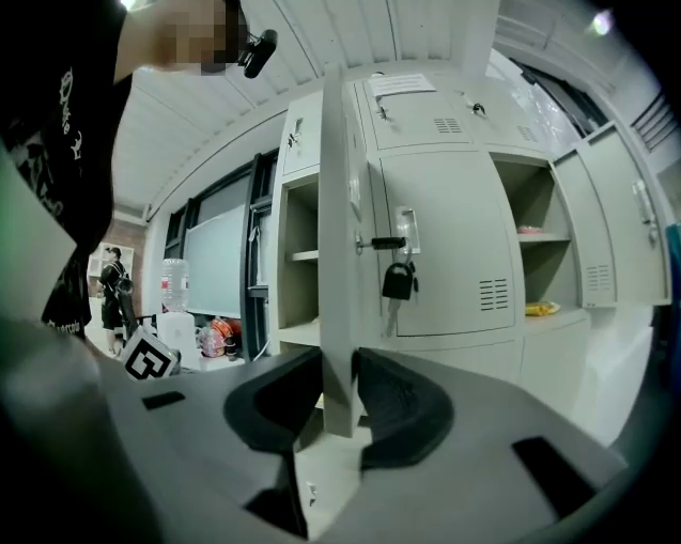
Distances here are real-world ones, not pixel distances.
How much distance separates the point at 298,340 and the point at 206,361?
1.56 metres

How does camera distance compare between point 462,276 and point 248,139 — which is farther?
point 248,139

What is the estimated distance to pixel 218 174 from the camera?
1686 mm

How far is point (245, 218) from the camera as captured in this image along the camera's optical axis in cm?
138.2

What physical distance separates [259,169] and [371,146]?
1.69m

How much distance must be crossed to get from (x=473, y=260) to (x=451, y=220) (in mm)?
93

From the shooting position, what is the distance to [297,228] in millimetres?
519

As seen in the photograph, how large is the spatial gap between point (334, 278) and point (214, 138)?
8.364 ft

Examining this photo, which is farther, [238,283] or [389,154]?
[238,283]

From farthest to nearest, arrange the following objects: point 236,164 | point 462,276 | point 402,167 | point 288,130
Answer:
point 236,164 > point 288,130 > point 402,167 > point 462,276

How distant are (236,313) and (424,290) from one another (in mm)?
1736

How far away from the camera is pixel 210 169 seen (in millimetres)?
1564

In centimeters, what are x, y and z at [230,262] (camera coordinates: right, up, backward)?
(-119.2, 9.9, -154.2)

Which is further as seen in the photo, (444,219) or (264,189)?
(264,189)

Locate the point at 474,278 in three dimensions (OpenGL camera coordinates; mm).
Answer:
(267, -14, -269)

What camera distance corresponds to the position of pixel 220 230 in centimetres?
167.6

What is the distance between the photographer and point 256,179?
144.6cm

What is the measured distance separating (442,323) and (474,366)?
4.88 inches

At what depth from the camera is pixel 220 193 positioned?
1.83m

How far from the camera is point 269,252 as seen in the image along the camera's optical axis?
16.65 inches

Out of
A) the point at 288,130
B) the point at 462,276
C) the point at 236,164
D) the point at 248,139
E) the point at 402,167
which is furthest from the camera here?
the point at 236,164

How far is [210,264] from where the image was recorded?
5.534ft

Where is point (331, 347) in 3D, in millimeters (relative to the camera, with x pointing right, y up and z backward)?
(-6, -53, -106)
